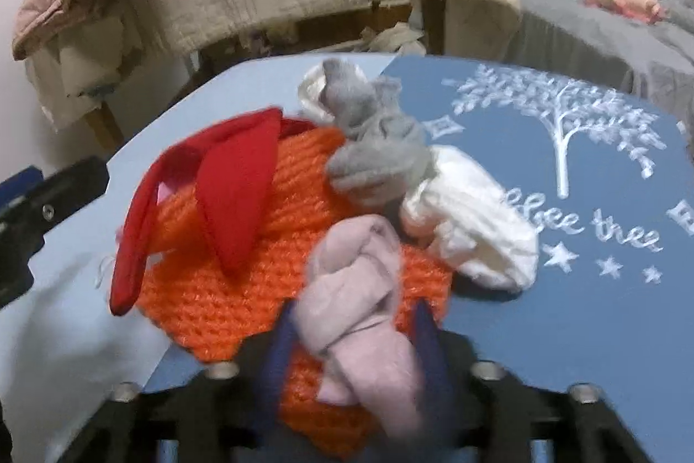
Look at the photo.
> In this image, is the pale pink knotted cloth at (359, 299) narrower than 0.06 m?
A: No
B: Yes
B
> Give the 3D distance separating the pale pink knotted cloth at (359, 299) and the red cloth at (233, 194).
A: 0.04 m
B: 0.07 m
C: 0.01 m
D: 0.02 m
B
> Estimate the distance from the camera to the white cloth at (476, 221).
A: 0.12 m
B: 0.23 m
A
> I'd like the distance from the camera to the pale pink knotted cloth at (359, 299).
A: 0.10 m
B: 0.02 m
C: 0.05 m
D: 0.01 m
A
